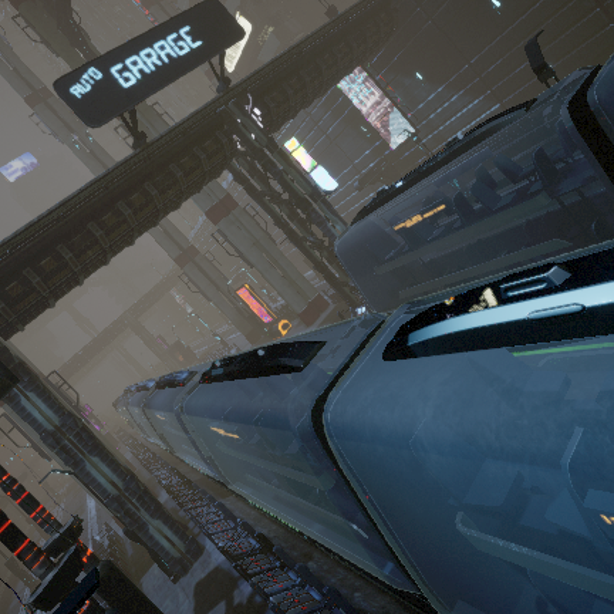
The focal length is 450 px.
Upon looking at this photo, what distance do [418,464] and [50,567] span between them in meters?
5.74

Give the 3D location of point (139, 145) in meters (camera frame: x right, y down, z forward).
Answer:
(-6.35, -6.13, 16.31)

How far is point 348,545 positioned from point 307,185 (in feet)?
52.7

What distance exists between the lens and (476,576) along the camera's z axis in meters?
5.81

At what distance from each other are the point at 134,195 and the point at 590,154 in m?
14.4

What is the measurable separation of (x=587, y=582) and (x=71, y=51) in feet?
109

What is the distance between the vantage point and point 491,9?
2279 cm

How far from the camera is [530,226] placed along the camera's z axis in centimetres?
1186

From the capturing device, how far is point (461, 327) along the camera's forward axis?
3.77 m

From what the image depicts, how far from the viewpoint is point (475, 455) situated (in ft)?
15.7

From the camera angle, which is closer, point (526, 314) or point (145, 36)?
point (526, 314)

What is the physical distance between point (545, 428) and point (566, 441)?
0.23m

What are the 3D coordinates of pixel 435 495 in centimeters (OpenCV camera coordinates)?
(150, 222, 577)

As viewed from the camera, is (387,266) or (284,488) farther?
(387,266)

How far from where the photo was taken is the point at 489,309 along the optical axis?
139 inches

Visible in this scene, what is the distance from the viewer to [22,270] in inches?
575

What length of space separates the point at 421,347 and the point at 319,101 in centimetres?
3300

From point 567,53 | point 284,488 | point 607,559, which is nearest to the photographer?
point 607,559

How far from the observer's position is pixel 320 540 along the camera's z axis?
9038 mm

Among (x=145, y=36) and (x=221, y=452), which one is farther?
(x=145, y=36)

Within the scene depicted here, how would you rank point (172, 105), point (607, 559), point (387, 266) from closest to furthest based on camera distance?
1. point (607, 559)
2. point (387, 266)
3. point (172, 105)

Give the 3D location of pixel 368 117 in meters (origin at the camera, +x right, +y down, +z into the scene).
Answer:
(4.25, -13.49, 31.78)

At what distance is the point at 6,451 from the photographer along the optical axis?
7354 cm
